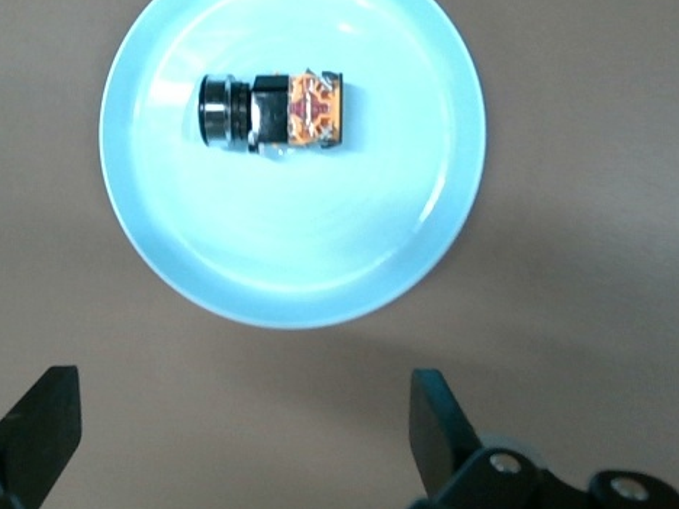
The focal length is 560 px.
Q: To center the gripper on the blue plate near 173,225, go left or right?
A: left
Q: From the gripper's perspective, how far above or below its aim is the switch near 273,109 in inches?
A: 3.5 up
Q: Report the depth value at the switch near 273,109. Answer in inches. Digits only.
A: 10.1
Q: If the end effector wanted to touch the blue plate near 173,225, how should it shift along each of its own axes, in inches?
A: 1.8 left, 1.2 up, 5.0 forward
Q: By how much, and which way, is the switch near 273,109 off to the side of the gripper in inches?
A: 0.3 right
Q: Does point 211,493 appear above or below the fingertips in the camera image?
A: below
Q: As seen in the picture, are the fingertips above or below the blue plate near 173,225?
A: below
